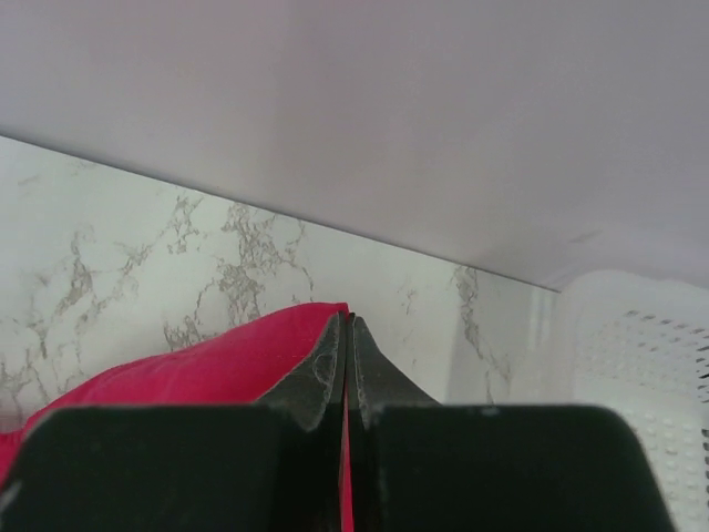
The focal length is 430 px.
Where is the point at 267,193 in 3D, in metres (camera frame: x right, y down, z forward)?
(-0.057, -0.050, 0.293)

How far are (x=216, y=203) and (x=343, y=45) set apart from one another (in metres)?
0.173

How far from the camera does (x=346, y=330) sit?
12.9cm

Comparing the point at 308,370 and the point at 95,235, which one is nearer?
the point at 308,370

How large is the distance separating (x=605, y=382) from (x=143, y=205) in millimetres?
346

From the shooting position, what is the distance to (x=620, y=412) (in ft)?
1.013

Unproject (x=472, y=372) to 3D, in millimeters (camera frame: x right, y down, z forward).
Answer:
(83, 74, 300)

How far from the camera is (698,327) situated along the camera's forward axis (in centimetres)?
23.5

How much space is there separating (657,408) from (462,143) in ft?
0.858

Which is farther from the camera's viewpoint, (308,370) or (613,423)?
(308,370)

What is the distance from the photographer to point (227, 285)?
0.948 ft

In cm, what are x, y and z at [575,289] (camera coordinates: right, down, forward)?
(11.0, 1.1, 21.3)

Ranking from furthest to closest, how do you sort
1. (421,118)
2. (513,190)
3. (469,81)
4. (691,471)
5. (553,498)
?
(691,471) → (513,190) → (421,118) → (469,81) → (553,498)

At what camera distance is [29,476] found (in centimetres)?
3.1

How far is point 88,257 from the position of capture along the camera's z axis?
10.96 inches

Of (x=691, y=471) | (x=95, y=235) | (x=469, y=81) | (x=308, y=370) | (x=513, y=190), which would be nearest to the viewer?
(x=308, y=370)

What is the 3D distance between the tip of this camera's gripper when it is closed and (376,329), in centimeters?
15.1

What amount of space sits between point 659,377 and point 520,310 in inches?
3.84

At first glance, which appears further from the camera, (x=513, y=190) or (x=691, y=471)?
(x=691, y=471)

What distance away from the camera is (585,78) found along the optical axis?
0.153 metres

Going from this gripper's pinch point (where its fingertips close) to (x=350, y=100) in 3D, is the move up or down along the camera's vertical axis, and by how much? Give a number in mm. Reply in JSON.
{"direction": "up", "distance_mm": 95}

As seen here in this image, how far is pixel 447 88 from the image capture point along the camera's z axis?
6.80 inches

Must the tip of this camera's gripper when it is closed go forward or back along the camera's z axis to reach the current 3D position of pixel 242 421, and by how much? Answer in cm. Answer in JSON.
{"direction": "back", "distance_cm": 11.5}

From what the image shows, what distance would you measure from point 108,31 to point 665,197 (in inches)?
10.39

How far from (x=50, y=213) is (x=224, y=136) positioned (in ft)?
0.457

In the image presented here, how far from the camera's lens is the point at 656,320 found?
235mm

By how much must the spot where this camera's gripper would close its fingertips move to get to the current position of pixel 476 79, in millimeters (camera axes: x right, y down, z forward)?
(50, -93, 16)
